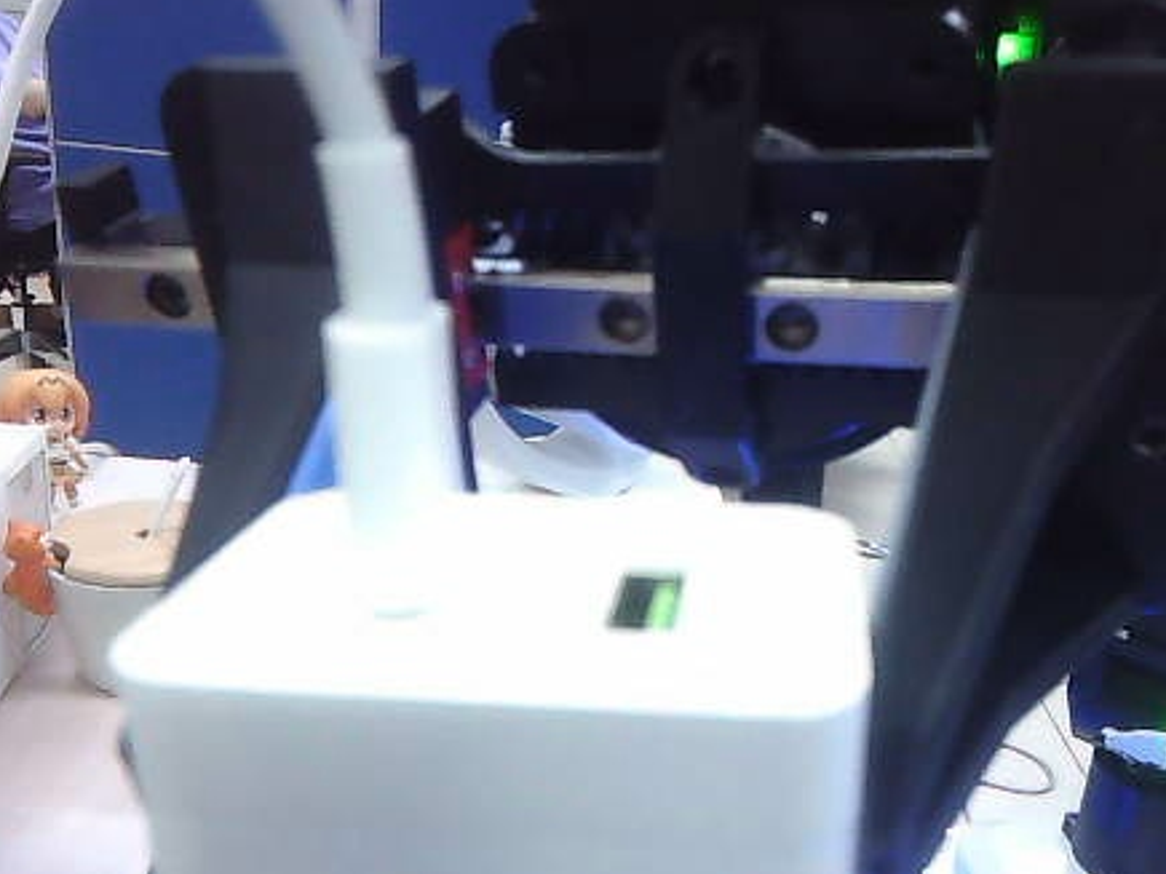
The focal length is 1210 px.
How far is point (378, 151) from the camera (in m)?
0.07
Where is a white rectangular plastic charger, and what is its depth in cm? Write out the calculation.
Location: (504, 851)
Edge pixels: (153, 832), (854, 832)
Span in the image = 854 - 153 = 701 px
Real span ≈ 4.1 cm
Depth = focal length * real span / span in the image = 1210 * 4.1 / 701 = 7.1 cm
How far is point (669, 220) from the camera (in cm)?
13.7
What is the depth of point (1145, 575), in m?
0.13
